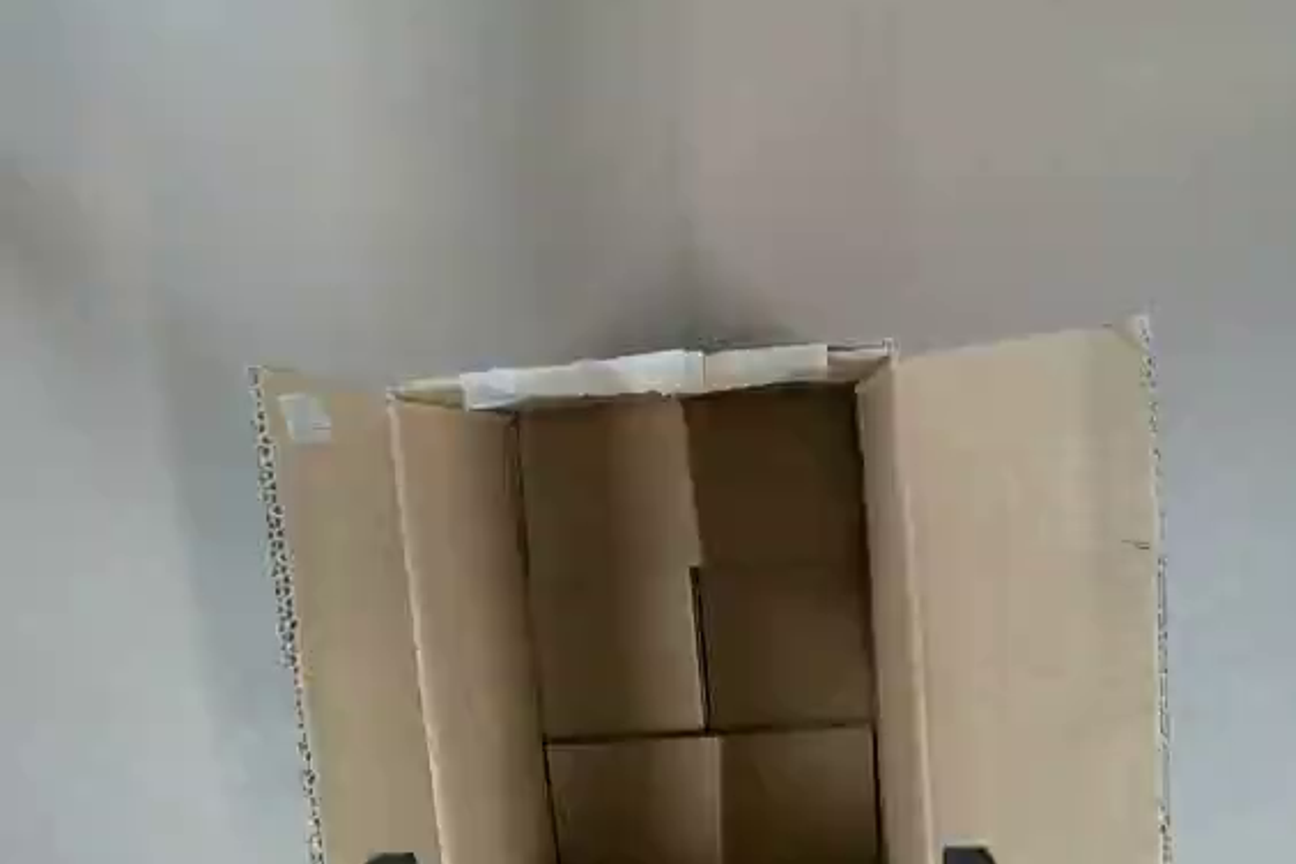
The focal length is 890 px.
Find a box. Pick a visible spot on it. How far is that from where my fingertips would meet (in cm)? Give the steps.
Where the fingertips would meet: pixel (689, 855), depth ≈ 15.6 cm
Box: pixel (672, 644), depth ≈ 60.4 cm
Ahead = object depth − fingertip depth = 60.4 − 15.6 = 44.8 cm
Right of the fingertips ≈ -3.6 cm
Down from the fingertips ≈ 1.4 cm
Distance = √(ahead² + right² + down²) = √(44.8² + (-3.6)² + 1.4²) = 45.0 cm
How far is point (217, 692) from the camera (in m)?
0.622
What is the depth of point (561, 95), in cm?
57.3
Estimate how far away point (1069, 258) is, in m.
0.570
